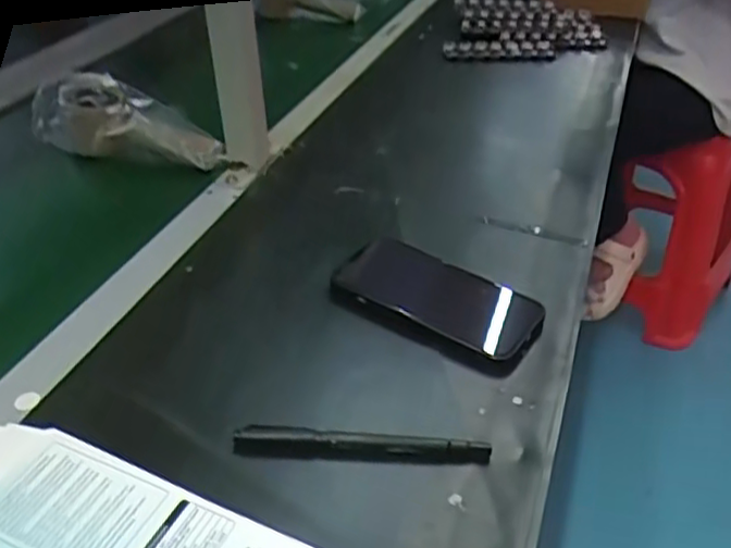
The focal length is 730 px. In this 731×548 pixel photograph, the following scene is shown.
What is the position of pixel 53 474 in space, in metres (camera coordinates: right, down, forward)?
(-0.144, 0.093, 0.336)

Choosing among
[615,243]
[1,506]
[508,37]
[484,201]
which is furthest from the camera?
[615,243]

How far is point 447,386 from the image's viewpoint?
47.7cm

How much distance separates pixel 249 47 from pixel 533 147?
34.5 cm

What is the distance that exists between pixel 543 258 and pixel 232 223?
26.6 centimetres

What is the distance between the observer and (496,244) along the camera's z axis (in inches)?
24.02

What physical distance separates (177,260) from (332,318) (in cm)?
13.9

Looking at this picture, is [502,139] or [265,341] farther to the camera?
[502,139]

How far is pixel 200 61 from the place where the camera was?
2.129 ft

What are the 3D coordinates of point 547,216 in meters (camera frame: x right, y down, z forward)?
(0.159, -0.050, 0.635)

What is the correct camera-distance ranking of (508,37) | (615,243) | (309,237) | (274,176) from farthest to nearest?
1. (615,243)
2. (508,37)
3. (274,176)
4. (309,237)

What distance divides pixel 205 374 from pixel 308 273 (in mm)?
135

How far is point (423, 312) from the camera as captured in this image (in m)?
0.59

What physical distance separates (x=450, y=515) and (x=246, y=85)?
424 millimetres

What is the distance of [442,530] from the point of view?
15.54 inches

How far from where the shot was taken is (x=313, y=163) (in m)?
0.71

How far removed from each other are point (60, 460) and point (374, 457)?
0.566ft

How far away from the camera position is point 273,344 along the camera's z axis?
505 mm

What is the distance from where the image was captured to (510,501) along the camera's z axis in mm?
406

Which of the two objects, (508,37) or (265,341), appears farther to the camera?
(508,37)

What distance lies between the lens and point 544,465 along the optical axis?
0.42 m

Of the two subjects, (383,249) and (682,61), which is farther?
(682,61)

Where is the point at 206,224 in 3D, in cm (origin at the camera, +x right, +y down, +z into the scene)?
(-13.6, -4.2, 61.9)
